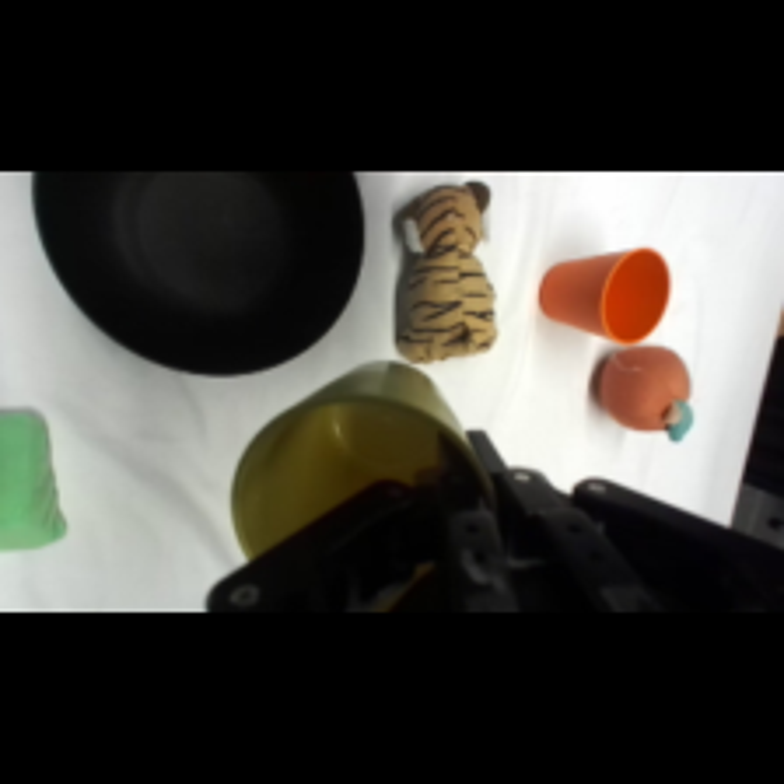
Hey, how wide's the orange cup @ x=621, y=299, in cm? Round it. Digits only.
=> 6
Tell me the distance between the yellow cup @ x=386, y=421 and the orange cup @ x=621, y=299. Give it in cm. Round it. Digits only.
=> 32
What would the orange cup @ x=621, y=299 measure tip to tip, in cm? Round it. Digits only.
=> 10
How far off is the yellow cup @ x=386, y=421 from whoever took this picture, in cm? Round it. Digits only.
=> 19
